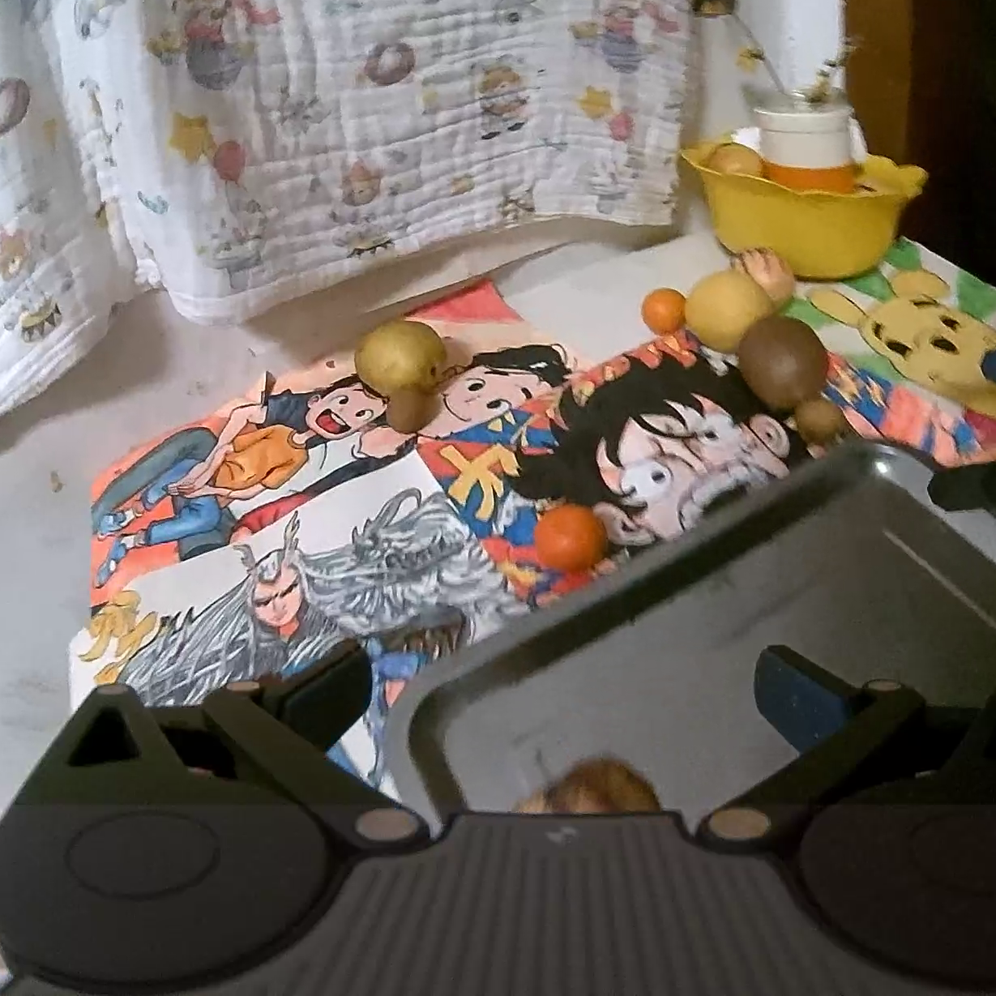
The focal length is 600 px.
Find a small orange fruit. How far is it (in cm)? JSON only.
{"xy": [568, 532], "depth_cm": 27.7}
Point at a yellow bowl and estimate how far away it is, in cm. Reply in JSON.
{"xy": [825, 232], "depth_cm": 41.4}
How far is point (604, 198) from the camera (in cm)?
45.2
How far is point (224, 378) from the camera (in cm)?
40.7
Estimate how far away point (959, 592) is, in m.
0.246
